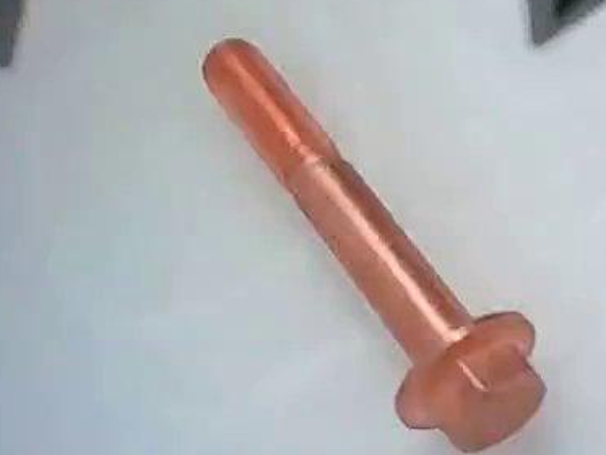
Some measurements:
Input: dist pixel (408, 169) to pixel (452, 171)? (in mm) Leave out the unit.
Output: 14
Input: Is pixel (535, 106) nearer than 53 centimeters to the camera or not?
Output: yes
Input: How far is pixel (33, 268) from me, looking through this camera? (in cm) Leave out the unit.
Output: 22.1
